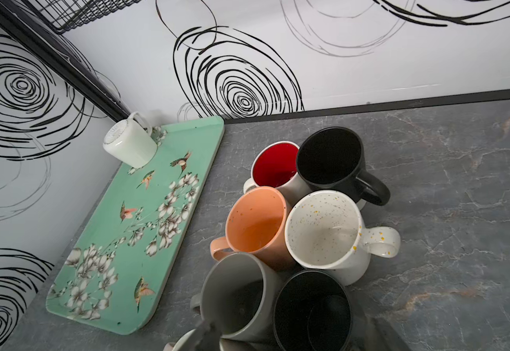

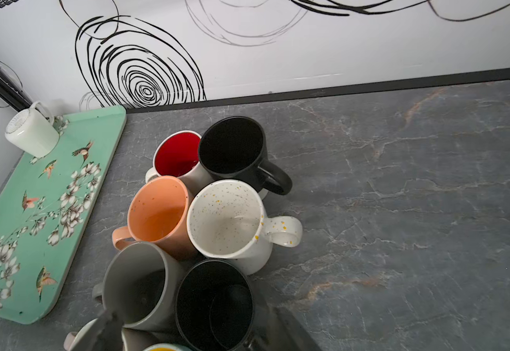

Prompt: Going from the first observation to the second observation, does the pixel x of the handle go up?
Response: no

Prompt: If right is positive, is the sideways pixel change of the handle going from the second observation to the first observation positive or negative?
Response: positive

